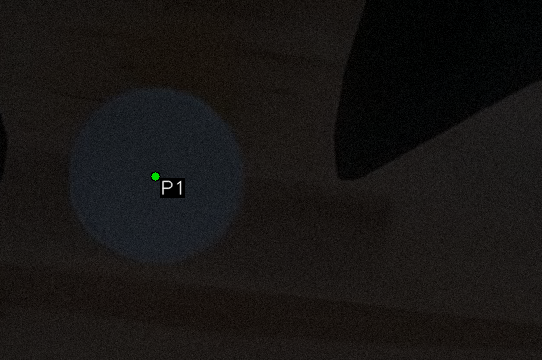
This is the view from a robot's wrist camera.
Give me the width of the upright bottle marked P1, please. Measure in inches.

roughly 1.7 inches

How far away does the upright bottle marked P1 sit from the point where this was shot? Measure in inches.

roughly 5.6 inches

